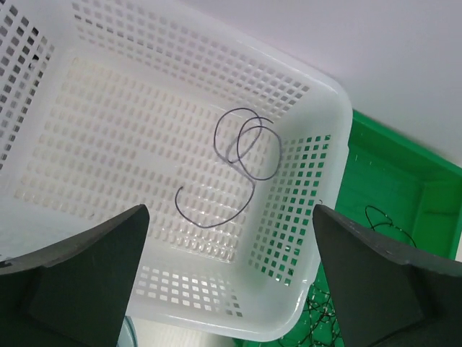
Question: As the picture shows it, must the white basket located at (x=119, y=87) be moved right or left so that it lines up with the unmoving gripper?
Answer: right

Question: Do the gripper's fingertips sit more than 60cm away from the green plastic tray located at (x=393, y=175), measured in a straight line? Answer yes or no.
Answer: no

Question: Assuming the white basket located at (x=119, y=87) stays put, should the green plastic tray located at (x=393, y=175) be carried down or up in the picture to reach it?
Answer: up

